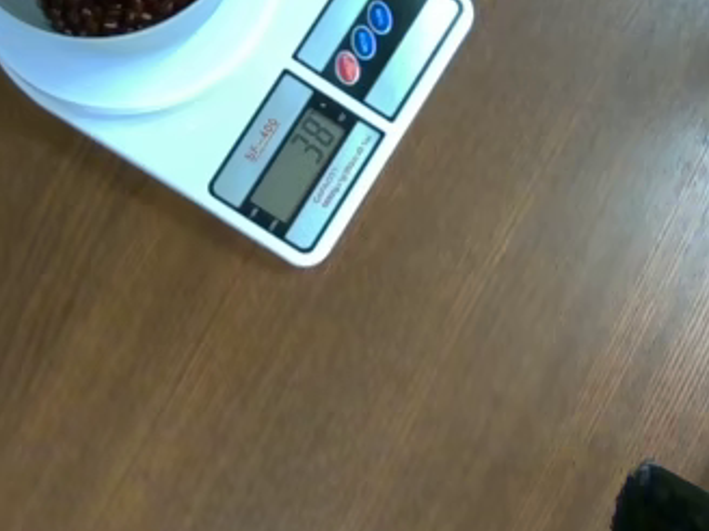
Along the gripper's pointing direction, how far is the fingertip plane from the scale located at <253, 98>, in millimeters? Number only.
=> 250
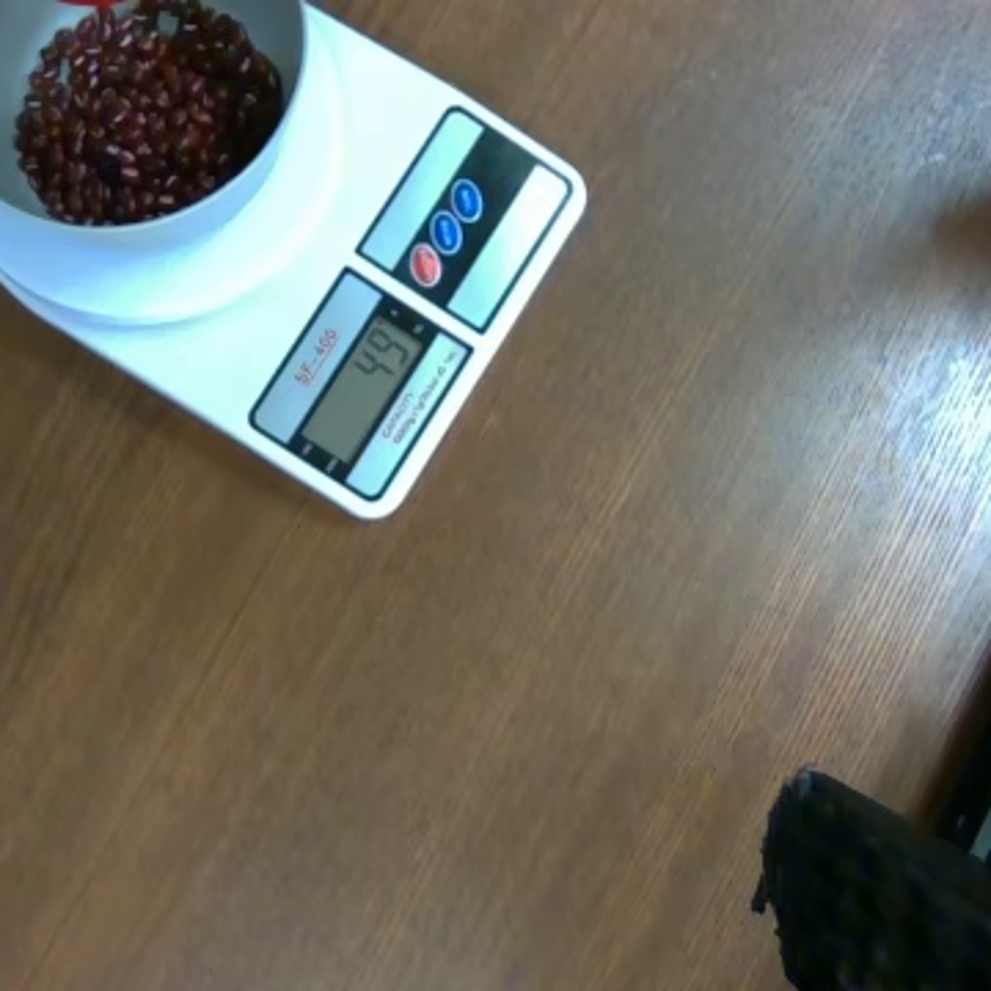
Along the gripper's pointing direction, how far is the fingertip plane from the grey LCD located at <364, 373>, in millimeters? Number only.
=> 240
